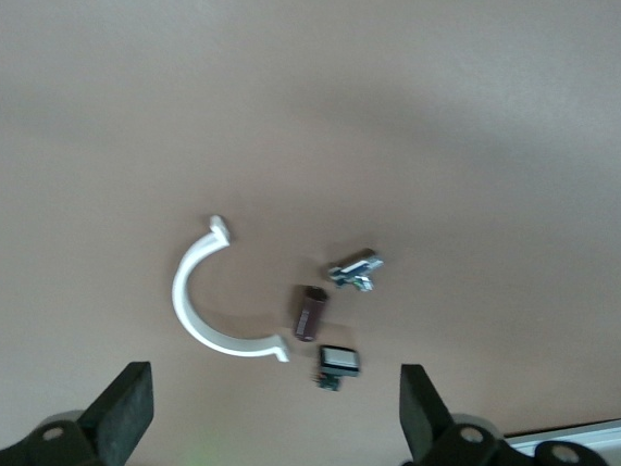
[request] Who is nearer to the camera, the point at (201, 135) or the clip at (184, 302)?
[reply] Should be the point at (201, 135).
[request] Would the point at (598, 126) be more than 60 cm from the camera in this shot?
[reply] No
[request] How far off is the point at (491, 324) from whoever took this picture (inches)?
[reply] The camera is 21.6 in from the point at (491, 324).
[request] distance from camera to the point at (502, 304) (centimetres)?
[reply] It's roughly 53.7 cm from the lens.
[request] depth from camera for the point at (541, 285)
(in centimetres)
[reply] Around 53.0 cm.
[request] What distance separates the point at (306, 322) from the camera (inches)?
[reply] I'd say 19.5 in.
